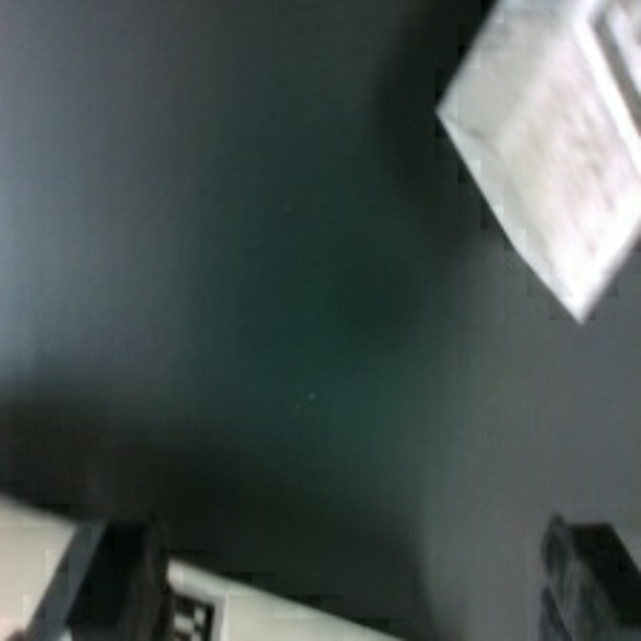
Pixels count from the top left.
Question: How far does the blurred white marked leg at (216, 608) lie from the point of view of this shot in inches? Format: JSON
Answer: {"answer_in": 4.9}

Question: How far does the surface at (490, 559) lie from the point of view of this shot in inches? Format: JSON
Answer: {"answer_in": 5.5}

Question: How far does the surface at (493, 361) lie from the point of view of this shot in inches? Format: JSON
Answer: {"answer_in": 4.9}

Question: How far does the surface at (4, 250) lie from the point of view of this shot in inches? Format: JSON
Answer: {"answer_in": 4.4}

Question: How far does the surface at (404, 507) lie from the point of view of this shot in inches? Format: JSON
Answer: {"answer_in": 5.2}

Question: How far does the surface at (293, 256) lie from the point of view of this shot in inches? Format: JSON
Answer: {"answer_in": 4.6}

